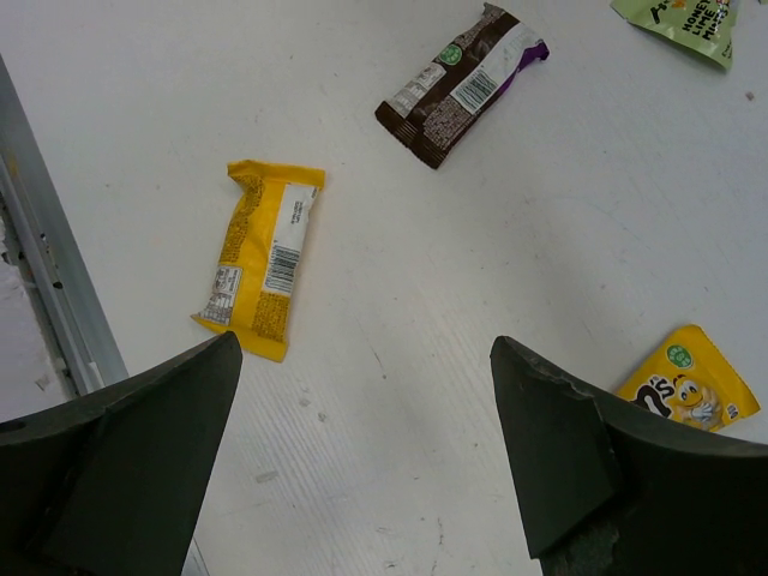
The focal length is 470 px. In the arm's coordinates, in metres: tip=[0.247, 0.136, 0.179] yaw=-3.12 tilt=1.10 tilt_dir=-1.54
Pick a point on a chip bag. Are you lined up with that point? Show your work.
Chip bag: pixel (687, 383)
Going straight down, the gripper lands at: (378, 373)
Error right in the image ~ 0.188 m
Error up in the image ~ -0.006 m
Image right, in the arm's axes = (cos(yaw), sin(yaw)) = (cos(-3.12), sin(-3.12)) = (-1.000, -0.022)
Image up, in the arm's axes = (-sin(yaw), cos(yaw)) = (0.022, -1.000)
Move = error right * image right + error up * image up = 0.188 * (-1.000, -0.022) + (-0.006) * (0.022, -1.000) = (-0.188, 0.002) m
New position = tip + move = (0.247, 0.136) + (-0.188, 0.002) = (0.059, 0.138) m
Length of the move = sqrt((-0.188)**2 + 0.002**2) = 0.188 m
Lined up (within 0.02 m)? 0.188 >= 0.02, so no
